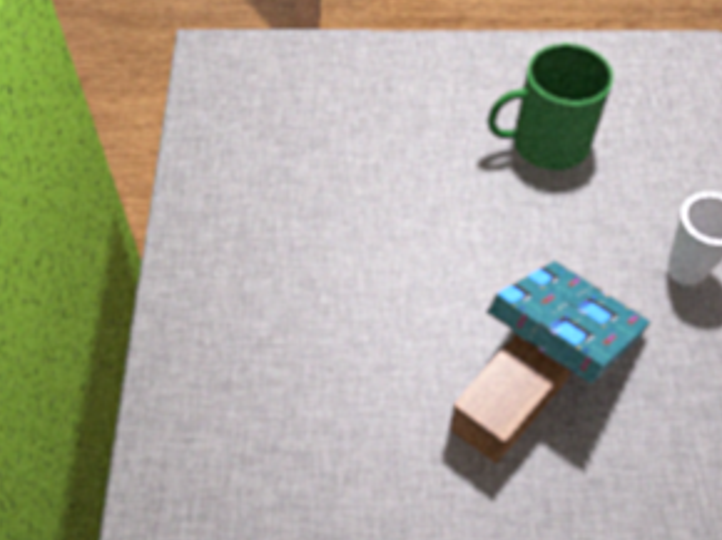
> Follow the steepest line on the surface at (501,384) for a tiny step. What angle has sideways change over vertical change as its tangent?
About 90 deg
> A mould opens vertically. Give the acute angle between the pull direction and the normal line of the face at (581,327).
About 32 deg
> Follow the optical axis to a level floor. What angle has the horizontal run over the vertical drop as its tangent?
About 35 deg
